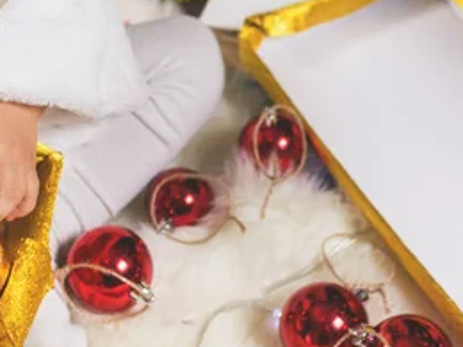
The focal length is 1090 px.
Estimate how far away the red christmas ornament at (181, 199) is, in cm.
110.6
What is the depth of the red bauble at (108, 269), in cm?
103.6
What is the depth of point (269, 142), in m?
1.12
